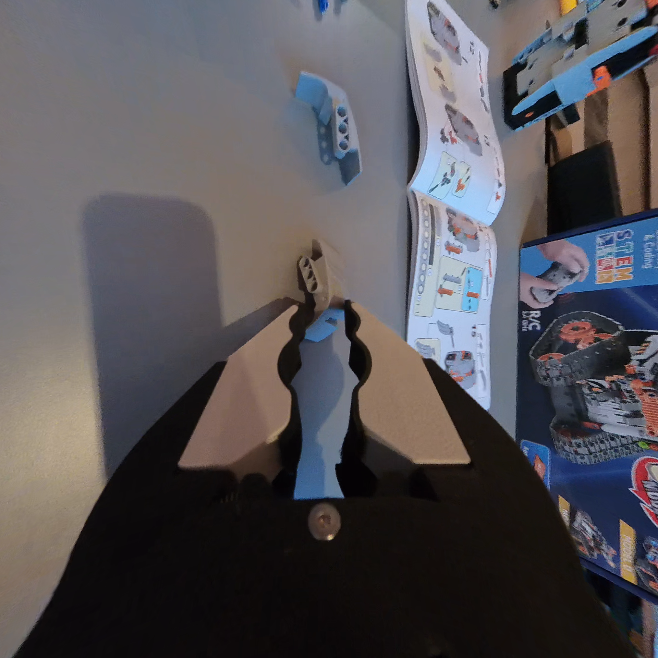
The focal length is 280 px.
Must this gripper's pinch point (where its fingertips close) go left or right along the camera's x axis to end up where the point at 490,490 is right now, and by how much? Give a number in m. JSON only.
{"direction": "right", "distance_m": 0.036}

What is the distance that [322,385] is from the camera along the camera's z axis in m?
0.17

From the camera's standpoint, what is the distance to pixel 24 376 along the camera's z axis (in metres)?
0.10

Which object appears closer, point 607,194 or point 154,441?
point 154,441

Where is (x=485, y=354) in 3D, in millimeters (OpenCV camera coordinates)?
(153, 25, 271)

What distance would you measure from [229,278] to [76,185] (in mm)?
63

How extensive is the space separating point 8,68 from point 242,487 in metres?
0.16

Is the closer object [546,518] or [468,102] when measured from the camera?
[546,518]

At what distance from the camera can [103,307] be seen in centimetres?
10.7

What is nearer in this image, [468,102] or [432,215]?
[432,215]

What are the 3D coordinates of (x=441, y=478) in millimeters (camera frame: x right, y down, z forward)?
(25, 33, 61)

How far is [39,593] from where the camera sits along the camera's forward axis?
0.314 feet

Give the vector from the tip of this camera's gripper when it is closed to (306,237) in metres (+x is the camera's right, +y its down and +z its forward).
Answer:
(-0.012, -0.040, 0.007)

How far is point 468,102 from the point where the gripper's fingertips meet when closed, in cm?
25.1

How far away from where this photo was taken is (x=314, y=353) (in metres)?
0.16

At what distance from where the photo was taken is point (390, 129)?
20.2 cm

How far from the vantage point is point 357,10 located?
0.18m

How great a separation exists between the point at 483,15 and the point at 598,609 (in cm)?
45.2

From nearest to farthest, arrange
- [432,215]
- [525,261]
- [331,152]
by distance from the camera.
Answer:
[331,152] → [432,215] → [525,261]

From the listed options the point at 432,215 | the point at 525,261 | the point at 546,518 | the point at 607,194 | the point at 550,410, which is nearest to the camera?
the point at 546,518

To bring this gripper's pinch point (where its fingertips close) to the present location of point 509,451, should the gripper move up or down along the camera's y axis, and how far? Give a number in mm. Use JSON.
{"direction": "down", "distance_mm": 42}

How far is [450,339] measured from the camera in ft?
0.78

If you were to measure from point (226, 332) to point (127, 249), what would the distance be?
52 mm

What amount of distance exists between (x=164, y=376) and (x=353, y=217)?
14.2 cm

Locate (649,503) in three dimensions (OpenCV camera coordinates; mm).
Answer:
(261, 142, 224)

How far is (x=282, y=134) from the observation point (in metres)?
0.15

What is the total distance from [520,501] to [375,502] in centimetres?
3.1
